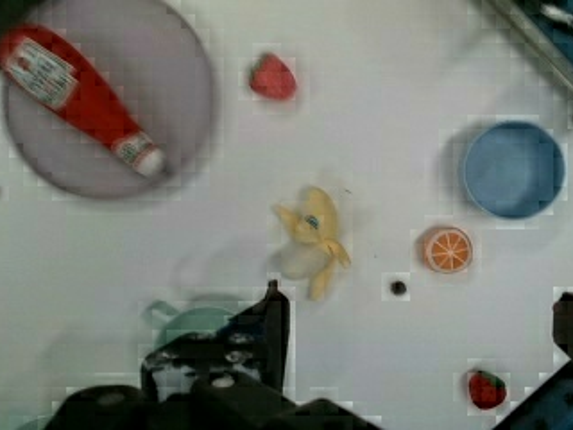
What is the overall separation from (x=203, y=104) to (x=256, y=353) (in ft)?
1.53

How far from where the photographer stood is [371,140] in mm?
565

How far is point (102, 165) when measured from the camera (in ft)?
1.83

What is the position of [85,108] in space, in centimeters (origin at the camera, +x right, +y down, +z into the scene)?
(-18.6, -9.8, 52.1)

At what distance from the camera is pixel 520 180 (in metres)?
0.56

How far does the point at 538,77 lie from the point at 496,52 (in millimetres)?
50

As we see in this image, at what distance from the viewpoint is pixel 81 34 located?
21.72 inches

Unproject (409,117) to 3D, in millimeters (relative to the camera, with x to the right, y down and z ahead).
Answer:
(126, -100, 565)

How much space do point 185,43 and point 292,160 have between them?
0.511ft

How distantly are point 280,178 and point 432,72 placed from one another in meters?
0.19

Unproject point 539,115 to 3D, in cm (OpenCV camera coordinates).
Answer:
(26.2, -10.3, 56.4)

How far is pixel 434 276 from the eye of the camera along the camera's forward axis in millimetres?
571

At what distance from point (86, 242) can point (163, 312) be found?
104mm

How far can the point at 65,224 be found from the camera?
0.57 m

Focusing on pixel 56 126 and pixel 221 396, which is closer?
pixel 221 396

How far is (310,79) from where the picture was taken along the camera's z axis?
0.56m

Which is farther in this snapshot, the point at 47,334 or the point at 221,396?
the point at 47,334

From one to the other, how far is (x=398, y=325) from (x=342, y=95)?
243 millimetres

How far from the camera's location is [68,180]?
1.843 feet

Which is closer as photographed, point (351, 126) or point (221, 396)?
point (221, 396)

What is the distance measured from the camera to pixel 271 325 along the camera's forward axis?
0.13m
